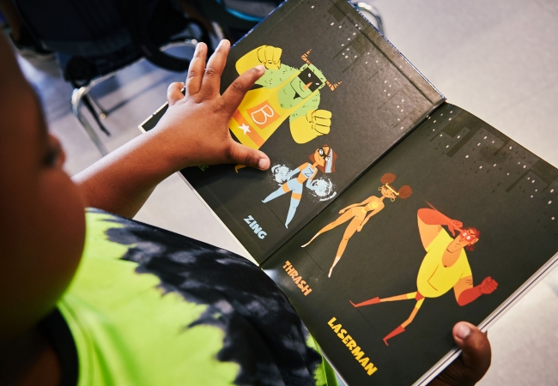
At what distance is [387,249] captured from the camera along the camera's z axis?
53 centimetres

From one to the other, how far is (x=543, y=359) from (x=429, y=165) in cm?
70

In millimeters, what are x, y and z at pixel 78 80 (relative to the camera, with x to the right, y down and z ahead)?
(-565, -318, 1097)

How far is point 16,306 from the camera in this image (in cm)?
22

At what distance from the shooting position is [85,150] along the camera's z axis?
4.50 ft

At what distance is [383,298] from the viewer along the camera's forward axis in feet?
1.68

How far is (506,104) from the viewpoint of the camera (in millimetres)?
1135

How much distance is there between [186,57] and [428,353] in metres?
1.29

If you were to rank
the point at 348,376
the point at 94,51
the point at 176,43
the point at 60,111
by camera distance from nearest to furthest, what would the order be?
the point at 348,376, the point at 94,51, the point at 176,43, the point at 60,111

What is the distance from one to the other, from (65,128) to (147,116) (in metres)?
0.31

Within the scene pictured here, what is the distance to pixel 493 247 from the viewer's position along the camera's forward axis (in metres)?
0.50

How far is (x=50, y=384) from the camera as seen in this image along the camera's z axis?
0.31 m

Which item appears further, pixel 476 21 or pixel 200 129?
pixel 476 21

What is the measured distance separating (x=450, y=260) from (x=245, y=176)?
1.01 ft

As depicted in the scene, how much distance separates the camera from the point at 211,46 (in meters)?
1.24

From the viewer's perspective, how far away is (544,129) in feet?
3.56

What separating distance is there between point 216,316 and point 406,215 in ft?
0.95

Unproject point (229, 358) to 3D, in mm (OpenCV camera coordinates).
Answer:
(-48, 162, 379)

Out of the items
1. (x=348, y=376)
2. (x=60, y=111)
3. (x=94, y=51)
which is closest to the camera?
(x=348, y=376)

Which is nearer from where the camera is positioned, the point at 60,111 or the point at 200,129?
the point at 200,129

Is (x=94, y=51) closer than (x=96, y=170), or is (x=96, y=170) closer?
(x=96, y=170)

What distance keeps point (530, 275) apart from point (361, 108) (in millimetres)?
310

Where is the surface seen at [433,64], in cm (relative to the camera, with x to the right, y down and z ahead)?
(49, -41, 124)
